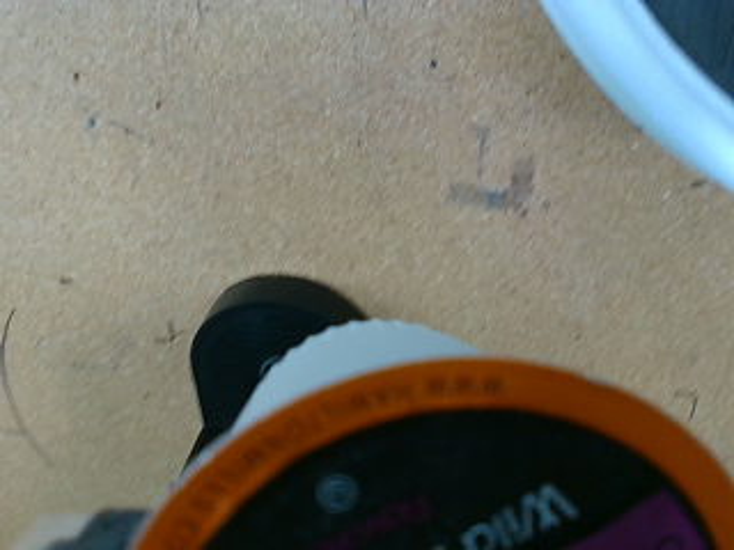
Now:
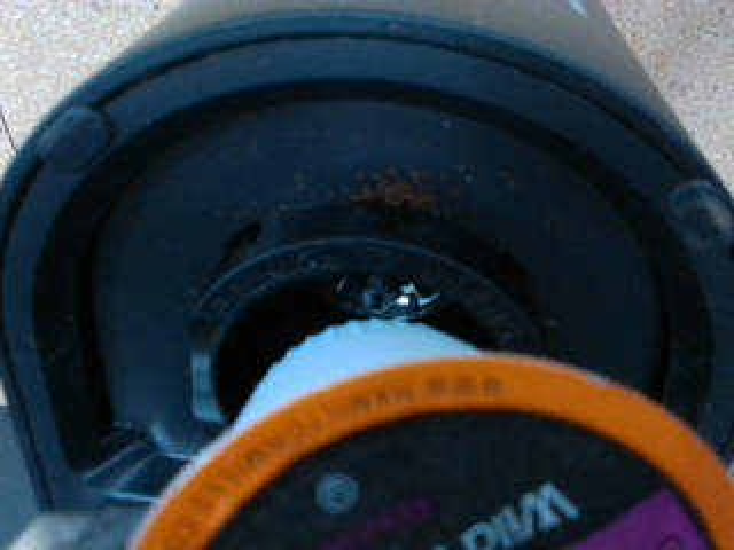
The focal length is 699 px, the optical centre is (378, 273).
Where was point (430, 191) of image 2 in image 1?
out of view
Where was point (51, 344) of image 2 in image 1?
out of view
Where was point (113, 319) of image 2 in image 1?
out of view
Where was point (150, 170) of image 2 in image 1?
out of view
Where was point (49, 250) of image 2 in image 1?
out of view
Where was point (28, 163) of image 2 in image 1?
out of view
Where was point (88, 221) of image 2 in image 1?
out of view
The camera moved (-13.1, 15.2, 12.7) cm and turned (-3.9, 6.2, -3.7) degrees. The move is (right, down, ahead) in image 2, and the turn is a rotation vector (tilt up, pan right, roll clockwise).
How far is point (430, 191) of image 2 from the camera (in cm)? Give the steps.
Match in image 1: out of view, so can't triangulate
Depth ≈ 9.9 cm
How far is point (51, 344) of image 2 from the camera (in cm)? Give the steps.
Match in image 1: out of view, so can't triangulate
Depth ≈ 11.3 cm
